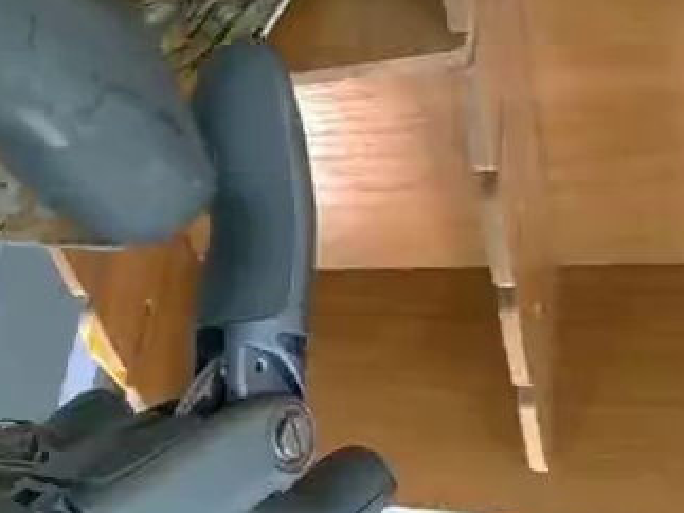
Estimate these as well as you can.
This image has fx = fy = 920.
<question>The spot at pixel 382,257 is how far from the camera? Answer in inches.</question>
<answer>around 9.9 in</answer>
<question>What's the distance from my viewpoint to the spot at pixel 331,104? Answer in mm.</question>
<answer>around 217 mm</answer>
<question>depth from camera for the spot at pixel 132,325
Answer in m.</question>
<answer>around 0.233 m</answer>
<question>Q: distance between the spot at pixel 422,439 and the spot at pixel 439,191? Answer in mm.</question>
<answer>around 60 mm</answer>
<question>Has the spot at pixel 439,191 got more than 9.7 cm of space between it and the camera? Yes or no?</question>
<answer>yes</answer>
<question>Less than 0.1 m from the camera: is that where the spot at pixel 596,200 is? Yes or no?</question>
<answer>no</answer>
